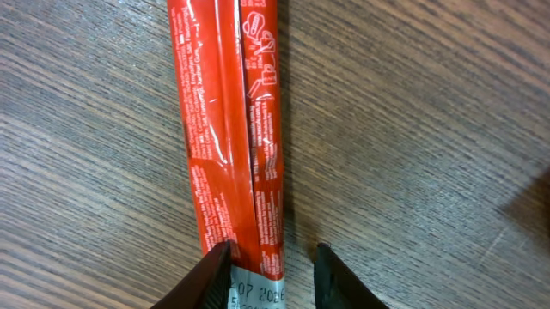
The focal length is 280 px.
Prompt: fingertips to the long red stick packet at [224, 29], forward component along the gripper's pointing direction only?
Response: 9 mm.

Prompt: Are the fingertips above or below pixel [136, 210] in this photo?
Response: Below.

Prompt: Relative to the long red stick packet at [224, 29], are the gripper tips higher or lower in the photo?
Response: Lower.

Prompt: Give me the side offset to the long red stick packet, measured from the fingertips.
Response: Left: 13 mm.

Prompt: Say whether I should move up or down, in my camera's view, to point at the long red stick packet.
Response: Up.

